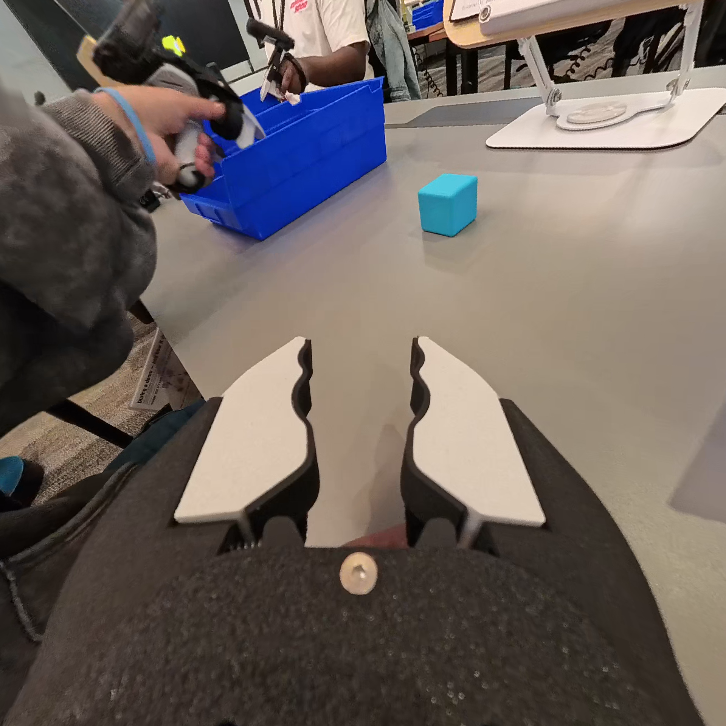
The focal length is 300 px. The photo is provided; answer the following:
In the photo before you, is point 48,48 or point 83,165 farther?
point 48,48

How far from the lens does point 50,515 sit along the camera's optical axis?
0.295 meters

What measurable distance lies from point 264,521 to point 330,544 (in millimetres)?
105

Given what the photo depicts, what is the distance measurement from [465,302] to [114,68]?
41.1 cm

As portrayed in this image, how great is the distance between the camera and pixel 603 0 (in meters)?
0.263

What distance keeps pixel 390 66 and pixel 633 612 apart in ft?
5.354

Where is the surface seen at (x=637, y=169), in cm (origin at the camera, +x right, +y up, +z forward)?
(26.9, 18.9, 29.9)

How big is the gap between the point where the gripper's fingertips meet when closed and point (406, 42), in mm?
1560

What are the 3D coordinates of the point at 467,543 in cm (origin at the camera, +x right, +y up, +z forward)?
(2.3, -3.9, 6.6)

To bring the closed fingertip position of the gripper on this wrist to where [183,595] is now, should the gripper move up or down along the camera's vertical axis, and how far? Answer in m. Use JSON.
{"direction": "down", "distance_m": 0.045}

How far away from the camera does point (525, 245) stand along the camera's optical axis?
26.8 centimetres

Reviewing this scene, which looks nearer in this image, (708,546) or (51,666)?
(51,666)

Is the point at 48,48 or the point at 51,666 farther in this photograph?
the point at 48,48

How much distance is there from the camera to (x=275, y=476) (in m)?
0.068

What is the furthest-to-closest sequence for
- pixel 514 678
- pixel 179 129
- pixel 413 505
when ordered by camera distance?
pixel 179 129, pixel 413 505, pixel 514 678

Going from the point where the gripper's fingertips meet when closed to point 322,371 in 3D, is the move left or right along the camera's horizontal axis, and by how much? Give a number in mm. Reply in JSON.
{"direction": "left", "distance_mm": 30}

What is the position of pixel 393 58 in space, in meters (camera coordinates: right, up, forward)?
(0.117, 1.156, 1.158)

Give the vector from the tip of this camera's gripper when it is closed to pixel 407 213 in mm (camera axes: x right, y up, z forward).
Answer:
(54, 171, 224)

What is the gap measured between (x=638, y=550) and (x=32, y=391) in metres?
0.421

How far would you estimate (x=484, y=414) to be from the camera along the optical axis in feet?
0.282

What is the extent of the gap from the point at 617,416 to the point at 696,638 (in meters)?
0.087

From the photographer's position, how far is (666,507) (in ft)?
0.421

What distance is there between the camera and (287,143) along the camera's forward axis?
379 mm

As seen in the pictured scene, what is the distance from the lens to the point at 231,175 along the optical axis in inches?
13.93

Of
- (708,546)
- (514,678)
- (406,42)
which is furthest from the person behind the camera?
(406,42)

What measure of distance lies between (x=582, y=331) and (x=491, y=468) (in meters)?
0.173

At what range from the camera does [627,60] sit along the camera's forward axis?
5.595 ft
